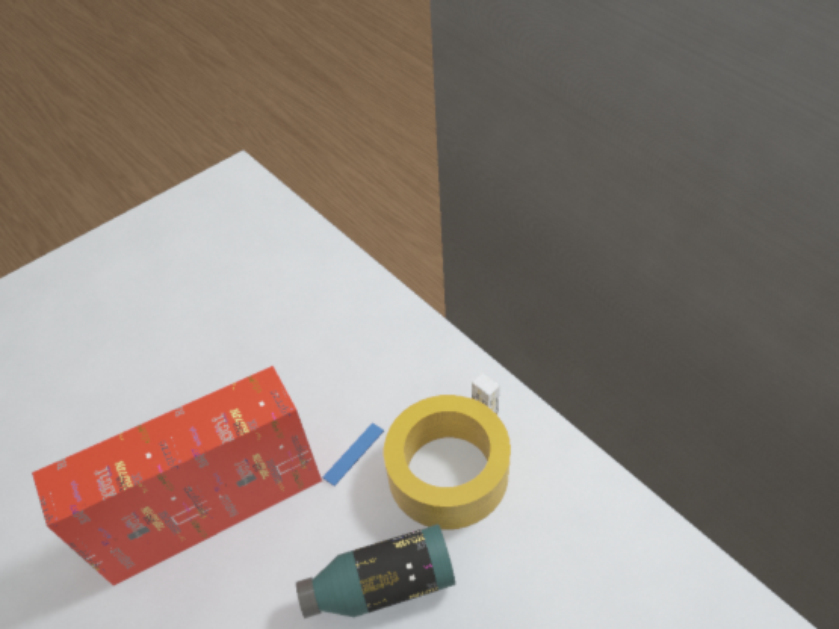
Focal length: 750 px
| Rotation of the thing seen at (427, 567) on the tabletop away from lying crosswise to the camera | 16° |
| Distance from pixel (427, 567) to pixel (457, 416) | 5.8 in |
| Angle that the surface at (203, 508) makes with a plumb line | 0° |
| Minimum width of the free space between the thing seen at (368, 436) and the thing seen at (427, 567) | 3.2 in |
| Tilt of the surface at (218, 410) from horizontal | 0° |
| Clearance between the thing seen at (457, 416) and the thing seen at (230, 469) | 2.4 in |
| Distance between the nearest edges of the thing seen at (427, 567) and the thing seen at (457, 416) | 0.4 in |
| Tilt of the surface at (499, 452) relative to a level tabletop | 0° |
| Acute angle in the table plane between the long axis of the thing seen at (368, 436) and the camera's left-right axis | 52° |
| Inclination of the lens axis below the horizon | 50° |
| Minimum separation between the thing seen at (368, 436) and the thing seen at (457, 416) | 0.8 in |
